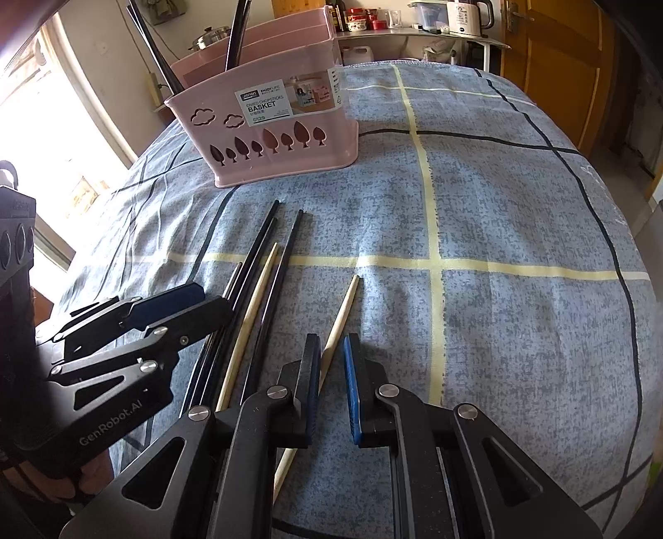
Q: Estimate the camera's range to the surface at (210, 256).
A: 18.0 cm
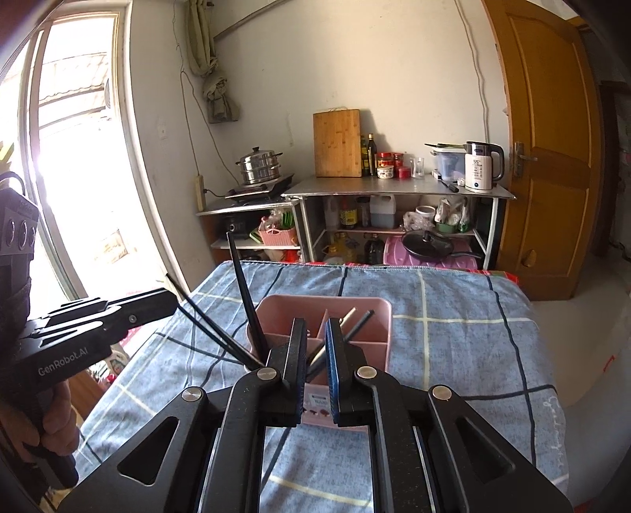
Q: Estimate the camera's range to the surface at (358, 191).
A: 111.8 cm
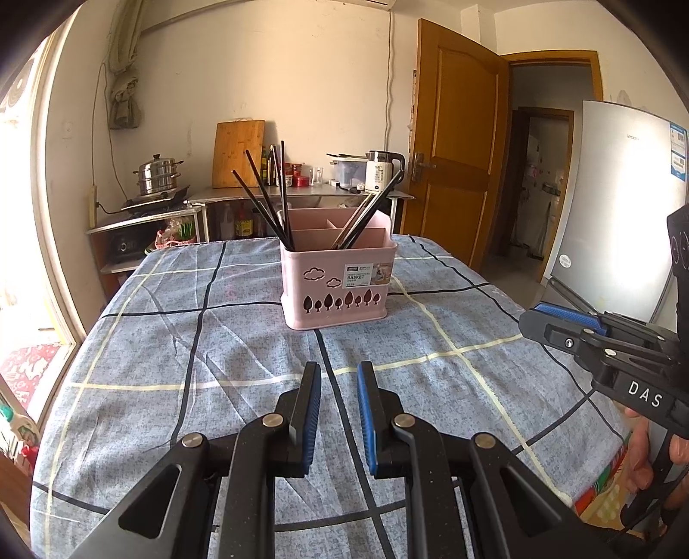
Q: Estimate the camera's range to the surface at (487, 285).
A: 49.2 cm
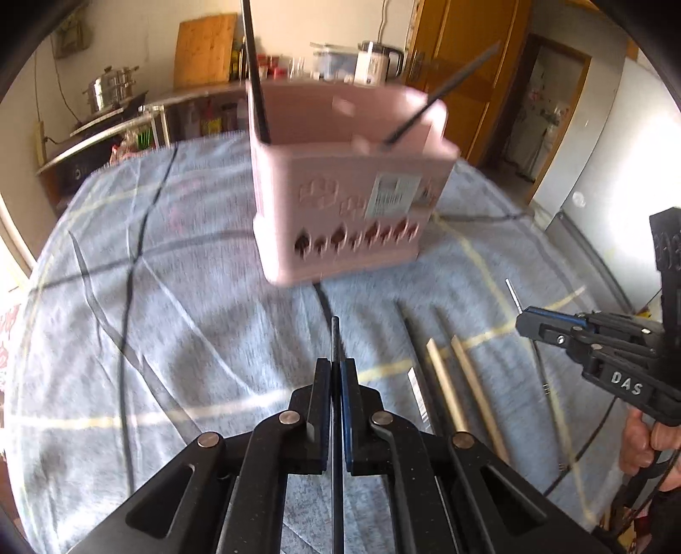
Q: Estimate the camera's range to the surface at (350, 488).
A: 12.3 cm
